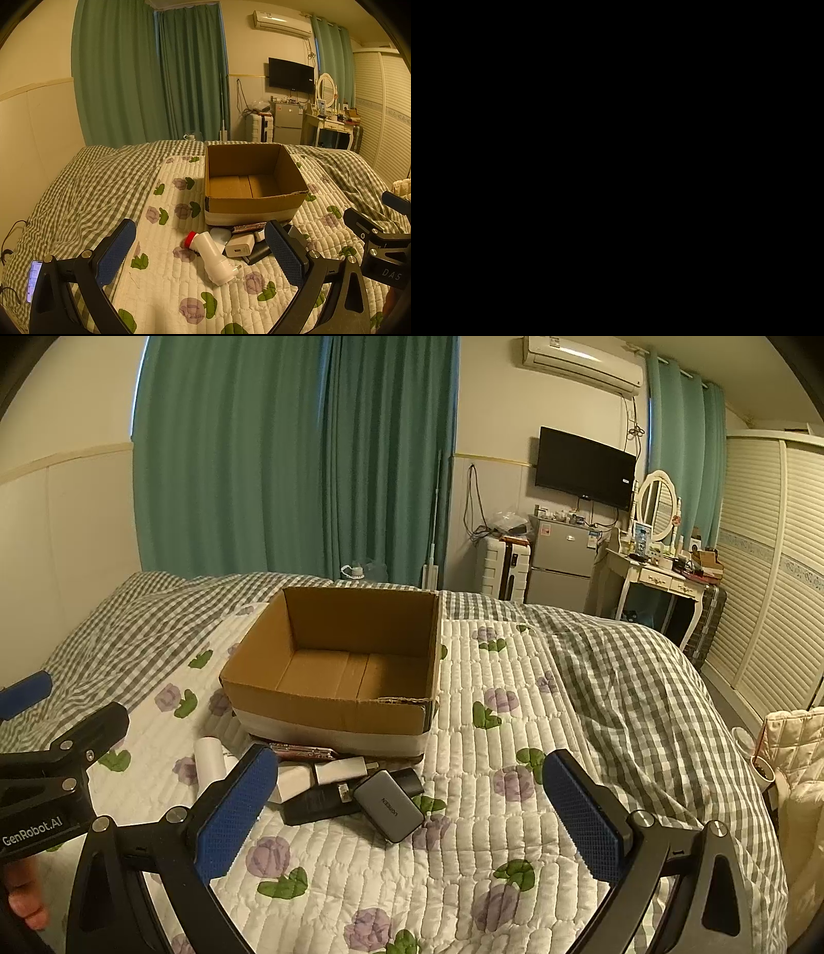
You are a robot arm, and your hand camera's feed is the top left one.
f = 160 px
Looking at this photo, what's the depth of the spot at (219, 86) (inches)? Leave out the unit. 76.6
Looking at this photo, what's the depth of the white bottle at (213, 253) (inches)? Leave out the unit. 9.6
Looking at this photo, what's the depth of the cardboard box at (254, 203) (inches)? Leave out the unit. 10.8
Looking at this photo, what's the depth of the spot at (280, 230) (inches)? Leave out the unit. 3.4
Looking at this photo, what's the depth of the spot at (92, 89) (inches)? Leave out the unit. 30.5
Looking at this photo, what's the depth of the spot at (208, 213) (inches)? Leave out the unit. 12.0
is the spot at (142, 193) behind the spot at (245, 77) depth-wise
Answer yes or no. no
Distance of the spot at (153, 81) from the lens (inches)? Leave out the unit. 65.1
